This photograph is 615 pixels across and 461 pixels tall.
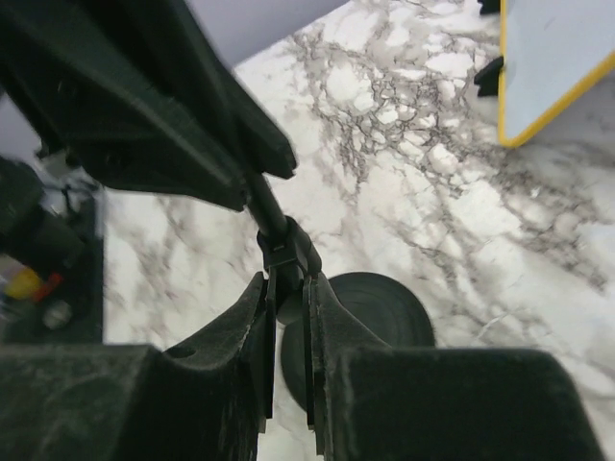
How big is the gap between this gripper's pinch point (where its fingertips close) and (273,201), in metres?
0.03

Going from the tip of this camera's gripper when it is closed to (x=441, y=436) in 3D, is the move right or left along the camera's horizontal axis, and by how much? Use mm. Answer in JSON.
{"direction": "right", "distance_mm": 16}

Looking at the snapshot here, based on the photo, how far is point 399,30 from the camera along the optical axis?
49.4 centimetres

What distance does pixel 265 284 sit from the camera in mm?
127

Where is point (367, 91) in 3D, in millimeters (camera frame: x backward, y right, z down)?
(-442, 67, -167)

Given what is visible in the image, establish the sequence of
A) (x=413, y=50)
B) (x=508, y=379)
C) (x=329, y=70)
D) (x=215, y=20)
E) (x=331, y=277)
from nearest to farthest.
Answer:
(x=508, y=379) < (x=331, y=277) < (x=413, y=50) < (x=329, y=70) < (x=215, y=20)

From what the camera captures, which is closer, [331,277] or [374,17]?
[331,277]

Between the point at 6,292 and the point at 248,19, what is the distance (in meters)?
0.52

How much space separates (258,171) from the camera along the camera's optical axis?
0.14 metres

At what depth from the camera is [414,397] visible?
0.03 metres

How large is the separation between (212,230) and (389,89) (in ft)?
0.83

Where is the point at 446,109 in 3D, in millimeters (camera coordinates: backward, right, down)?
(-380, 138, -125)

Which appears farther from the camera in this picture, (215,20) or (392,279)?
(215,20)

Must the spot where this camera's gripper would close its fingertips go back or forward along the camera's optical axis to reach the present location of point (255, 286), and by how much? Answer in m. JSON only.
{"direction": "back", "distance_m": 0.025}

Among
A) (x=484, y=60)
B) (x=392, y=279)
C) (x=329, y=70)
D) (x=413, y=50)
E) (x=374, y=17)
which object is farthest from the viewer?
(x=374, y=17)

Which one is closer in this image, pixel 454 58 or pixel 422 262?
pixel 422 262

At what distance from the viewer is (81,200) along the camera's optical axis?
0.51 m

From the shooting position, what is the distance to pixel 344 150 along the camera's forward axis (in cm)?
39.7

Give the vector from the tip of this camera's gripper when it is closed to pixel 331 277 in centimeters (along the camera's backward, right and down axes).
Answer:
(-16.6, 2.3, 1.7)

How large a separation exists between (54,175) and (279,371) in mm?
199

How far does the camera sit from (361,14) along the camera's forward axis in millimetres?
552

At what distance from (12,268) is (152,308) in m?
0.24

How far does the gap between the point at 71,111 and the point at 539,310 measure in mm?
278

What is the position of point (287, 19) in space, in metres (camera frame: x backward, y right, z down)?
(-0.625, -0.038, -0.357)

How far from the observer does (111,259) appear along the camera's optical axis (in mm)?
430

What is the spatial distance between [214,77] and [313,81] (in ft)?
1.33

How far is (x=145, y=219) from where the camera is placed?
45.0cm
